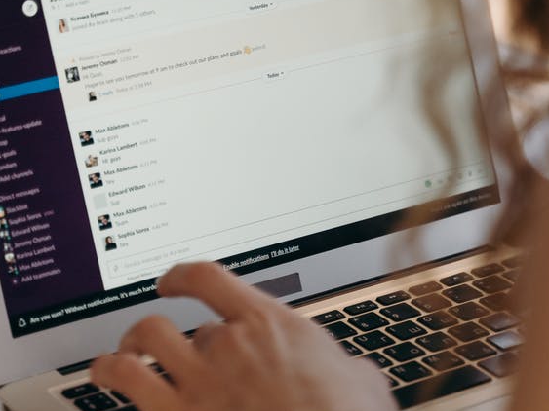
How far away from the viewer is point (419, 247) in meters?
0.72

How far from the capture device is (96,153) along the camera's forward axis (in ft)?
2.18

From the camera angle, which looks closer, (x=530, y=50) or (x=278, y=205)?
(x=530, y=50)

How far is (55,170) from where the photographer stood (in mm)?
660

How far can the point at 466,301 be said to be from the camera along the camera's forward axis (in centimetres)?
68

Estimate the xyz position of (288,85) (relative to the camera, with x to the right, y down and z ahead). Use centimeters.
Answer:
(1, -8, 70)

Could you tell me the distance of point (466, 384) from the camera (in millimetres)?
603

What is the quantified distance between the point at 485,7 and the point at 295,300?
0.26 m

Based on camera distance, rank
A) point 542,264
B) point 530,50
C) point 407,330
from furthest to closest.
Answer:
point 407,330 > point 530,50 > point 542,264

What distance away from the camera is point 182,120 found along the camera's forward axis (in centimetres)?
68

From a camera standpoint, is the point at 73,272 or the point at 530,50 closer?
the point at 530,50

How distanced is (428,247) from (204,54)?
0.21 m

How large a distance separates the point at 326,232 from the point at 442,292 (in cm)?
9

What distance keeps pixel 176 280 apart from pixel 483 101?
0.91 ft

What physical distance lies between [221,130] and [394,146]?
0.41 ft

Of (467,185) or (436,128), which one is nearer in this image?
(436,128)

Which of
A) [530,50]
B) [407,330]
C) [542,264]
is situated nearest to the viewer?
[542,264]

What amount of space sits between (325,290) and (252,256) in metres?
0.06

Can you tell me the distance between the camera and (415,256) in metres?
0.71

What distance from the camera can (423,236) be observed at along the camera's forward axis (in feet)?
2.37

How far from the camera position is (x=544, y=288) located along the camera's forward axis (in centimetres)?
37

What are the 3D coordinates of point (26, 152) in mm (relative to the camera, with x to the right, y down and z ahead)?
(-154, -33, 656)

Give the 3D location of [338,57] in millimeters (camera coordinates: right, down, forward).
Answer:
(45, -103, 714)
